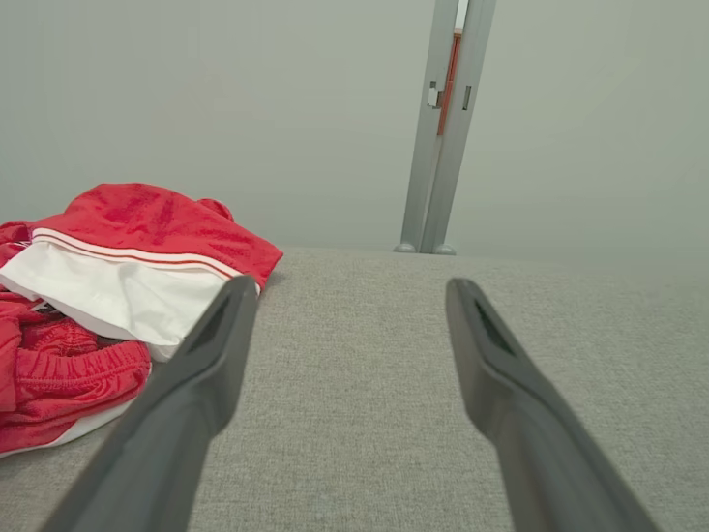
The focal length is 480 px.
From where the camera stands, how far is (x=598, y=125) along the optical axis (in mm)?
728

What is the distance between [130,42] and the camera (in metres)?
0.629

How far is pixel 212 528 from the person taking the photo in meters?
0.212

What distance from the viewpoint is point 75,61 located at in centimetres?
63.4

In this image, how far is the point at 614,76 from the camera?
2.282 feet

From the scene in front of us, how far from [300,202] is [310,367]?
48.3 cm

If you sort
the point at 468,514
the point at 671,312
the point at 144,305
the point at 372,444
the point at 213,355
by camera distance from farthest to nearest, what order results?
the point at 671,312 > the point at 144,305 > the point at 372,444 > the point at 468,514 > the point at 213,355

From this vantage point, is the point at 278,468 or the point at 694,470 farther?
the point at 694,470

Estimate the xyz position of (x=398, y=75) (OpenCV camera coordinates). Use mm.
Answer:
(63, -273, 678)

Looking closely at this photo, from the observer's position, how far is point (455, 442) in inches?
10.47

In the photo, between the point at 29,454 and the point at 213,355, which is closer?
the point at 213,355

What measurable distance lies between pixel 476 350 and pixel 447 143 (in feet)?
2.259

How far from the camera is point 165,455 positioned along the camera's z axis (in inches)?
2.61

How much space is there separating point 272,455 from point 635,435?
213 millimetres

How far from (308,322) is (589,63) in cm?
60.1

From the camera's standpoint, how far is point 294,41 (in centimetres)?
64.6

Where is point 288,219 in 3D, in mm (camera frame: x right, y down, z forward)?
(-108, -77, 768)

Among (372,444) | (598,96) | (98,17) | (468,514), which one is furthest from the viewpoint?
(598,96)

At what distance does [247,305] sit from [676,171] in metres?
0.880

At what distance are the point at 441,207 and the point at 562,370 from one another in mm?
484

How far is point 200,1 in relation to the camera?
615 mm

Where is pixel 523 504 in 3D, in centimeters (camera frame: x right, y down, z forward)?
(2.4, 3.4, 6.8)
